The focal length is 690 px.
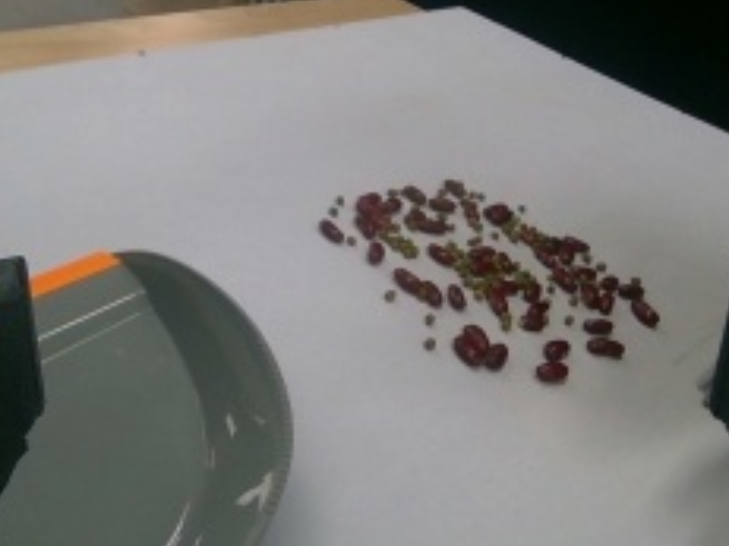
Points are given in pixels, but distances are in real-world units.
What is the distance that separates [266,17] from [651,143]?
340 millimetres

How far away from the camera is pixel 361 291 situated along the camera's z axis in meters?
0.311

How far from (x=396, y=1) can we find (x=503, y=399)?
23.10 inches

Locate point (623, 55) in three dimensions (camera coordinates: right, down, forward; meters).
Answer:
(0.364, -0.309, 1.001)

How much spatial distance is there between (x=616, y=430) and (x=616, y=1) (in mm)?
873

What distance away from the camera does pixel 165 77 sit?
432 mm

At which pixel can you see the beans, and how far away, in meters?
(487, 276), 0.346 meters

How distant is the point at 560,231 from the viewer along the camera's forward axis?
401 mm

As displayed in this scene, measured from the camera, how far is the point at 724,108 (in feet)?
3.023

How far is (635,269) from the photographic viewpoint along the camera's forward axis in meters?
0.389

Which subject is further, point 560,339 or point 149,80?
point 149,80

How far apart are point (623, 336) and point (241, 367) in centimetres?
19.7

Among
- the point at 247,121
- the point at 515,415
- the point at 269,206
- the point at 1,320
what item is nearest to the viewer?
the point at 1,320

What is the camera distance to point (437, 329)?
0.998ft

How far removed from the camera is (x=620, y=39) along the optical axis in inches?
39.36

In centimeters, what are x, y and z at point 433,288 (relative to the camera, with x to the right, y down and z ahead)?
(3.1, 0.7, 32.0)

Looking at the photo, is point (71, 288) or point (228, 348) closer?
point (228, 348)

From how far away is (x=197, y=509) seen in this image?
0.670 feet
